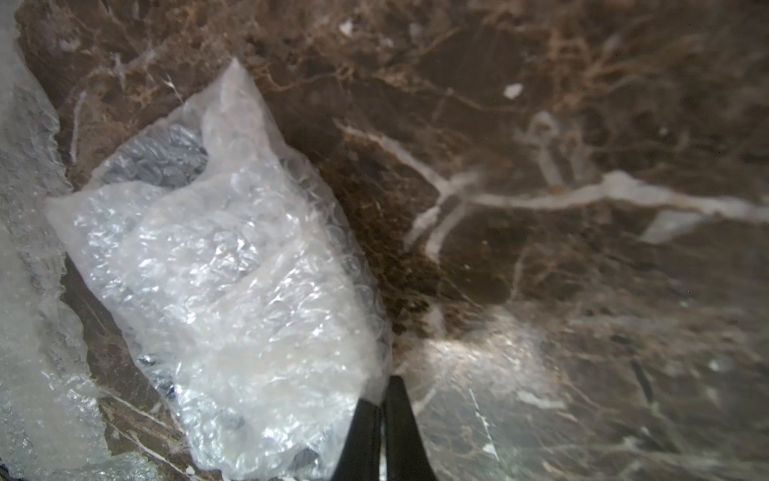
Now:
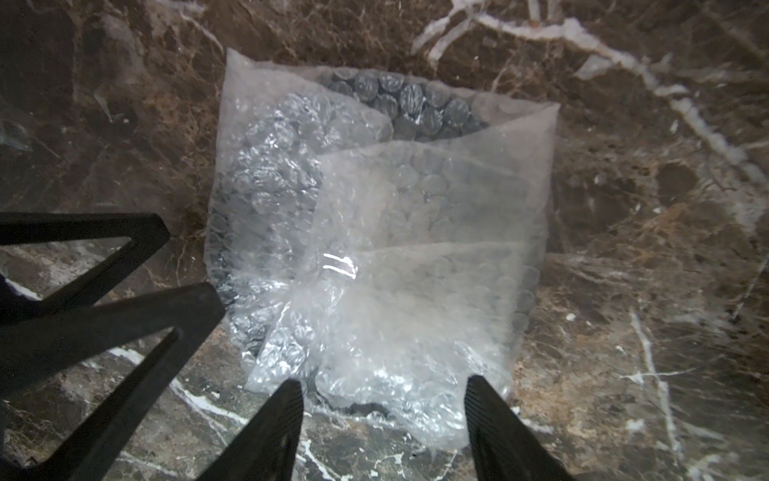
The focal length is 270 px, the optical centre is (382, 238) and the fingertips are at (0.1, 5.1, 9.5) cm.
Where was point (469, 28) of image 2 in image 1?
[466, 212]
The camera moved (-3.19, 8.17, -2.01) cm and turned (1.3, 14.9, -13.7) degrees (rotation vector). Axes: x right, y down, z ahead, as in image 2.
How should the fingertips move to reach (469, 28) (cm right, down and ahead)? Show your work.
Match in image 1: (466, 212)
Lens distortion: small
Corrected for the turn = (466, 212) rotated by (-1.3, -14.9, 13.7) degrees = (397, 231)
Parallax in y = 231 − 28 = 203 px
Pixels from centre = 231 − 238 = -7 px
Depth = (focal length × move down − pixels from centre × move ahead) ÷ parallax = (270 × 8.17 − (-7) × (-2.01)) ÷ 203 = (2205.9 − 14.07) ÷ 203 = 2191.83 ÷ 203 = 10.8 cm
Right of the camera ≈ 3.5 cm
Down from the camera ≈ -7.8 cm
Offset = (right, down, depth) − fingertips = (3.5, -7.8, 10.8) − (0.1, 5.1, 9.5) = (3.4, -12.9, 1.3) cm
Between the fingers? no
